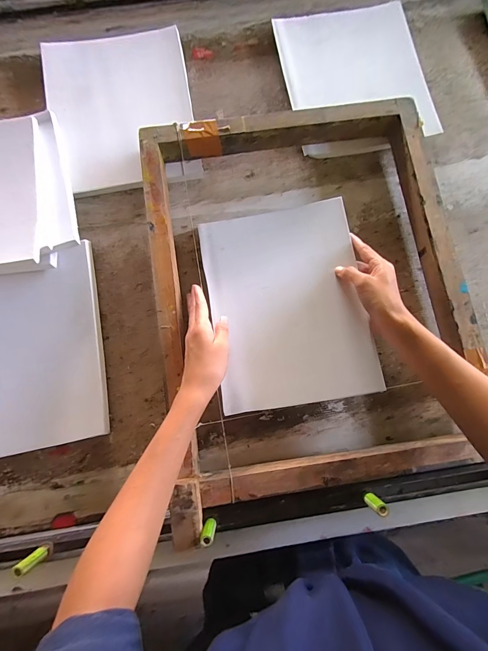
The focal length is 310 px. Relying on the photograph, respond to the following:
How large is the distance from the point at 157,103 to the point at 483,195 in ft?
1.753

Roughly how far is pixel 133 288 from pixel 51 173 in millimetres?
194

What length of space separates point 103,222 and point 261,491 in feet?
1.412

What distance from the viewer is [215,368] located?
13.93 inches

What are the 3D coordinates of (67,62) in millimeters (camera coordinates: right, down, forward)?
(-285, -423, 514)

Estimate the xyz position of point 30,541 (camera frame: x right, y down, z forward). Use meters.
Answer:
(-0.243, 0.246, 0.351)

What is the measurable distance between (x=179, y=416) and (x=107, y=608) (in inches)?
6.17

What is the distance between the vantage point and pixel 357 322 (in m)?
0.405

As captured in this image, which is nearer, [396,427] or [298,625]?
[298,625]

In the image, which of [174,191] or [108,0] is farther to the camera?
[108,0]

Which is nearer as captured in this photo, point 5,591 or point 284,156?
point 5,591

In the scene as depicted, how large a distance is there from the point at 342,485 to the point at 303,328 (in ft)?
0.635

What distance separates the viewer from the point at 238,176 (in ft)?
1.608

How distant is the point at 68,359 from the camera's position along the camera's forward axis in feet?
1.367

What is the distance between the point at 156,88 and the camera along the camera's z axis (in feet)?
1.705

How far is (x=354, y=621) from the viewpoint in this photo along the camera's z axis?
0.656 ft

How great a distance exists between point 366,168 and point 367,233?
0.114 metres

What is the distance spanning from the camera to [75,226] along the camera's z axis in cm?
43.9

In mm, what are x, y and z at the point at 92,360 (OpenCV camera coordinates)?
(-200, 47, 414)

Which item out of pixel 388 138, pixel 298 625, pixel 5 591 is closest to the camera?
pixel 298 625

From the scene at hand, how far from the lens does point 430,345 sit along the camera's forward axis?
13.17 inches

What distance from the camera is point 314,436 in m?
0.412

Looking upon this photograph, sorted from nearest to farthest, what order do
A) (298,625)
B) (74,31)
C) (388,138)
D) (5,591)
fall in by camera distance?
(298,625), (5,591), (388,138), (74,31)
